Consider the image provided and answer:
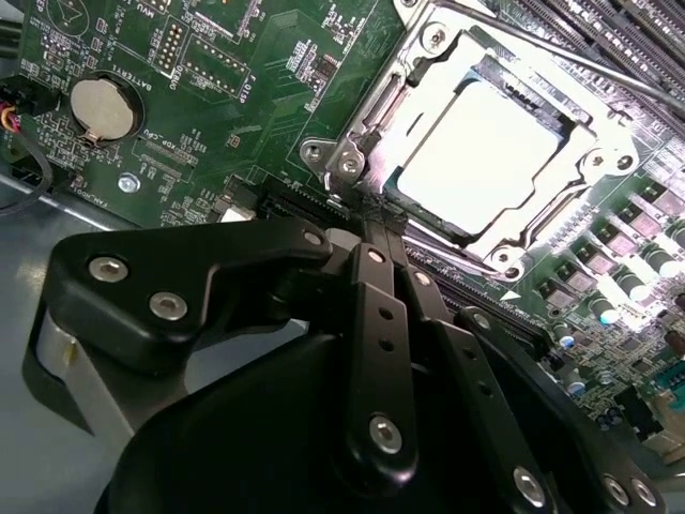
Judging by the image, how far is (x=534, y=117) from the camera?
5.26 inches

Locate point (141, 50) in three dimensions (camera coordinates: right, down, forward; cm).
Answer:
(-6.3, -6.4, 13.2)

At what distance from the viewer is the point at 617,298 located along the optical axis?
6.95 inches

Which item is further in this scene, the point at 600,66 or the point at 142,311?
the point at 600,66

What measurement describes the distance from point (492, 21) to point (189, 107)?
0.10 metres

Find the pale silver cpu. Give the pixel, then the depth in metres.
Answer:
(495, 150), 0.139 metres

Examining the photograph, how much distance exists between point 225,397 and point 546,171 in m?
0.13

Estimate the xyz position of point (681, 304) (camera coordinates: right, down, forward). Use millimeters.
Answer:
(145, 21, 179)

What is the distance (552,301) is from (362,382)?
0.13 m

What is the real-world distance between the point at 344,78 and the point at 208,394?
0.11m

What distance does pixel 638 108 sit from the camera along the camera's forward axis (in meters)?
0.14

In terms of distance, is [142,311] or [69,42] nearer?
[142,311]

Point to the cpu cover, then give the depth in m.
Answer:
(599,145), 0.142 m

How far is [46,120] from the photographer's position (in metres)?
0.14

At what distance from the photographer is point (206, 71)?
0.444 ft

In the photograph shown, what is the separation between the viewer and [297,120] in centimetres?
14.3

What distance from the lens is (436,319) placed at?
0.342ft

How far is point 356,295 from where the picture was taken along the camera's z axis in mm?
95

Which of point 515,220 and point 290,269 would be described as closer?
point 290,269
